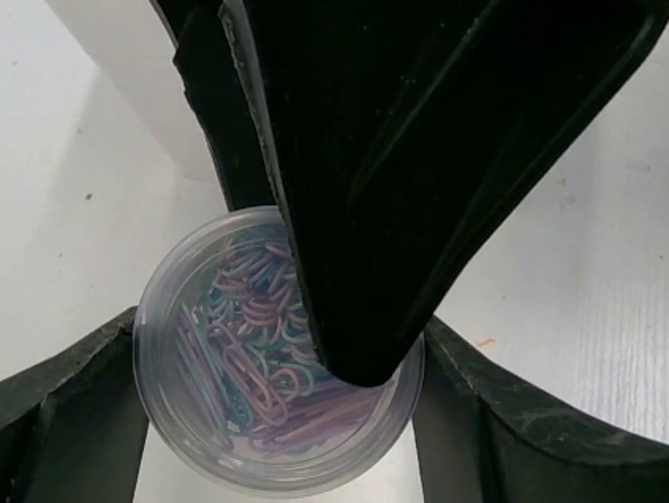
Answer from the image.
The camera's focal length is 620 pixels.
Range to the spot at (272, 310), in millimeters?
123mm
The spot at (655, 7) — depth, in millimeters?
92mm
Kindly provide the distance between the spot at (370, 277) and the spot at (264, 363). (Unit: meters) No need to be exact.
0.03m
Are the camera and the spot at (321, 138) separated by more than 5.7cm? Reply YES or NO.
YES
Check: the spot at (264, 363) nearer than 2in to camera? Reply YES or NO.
NO
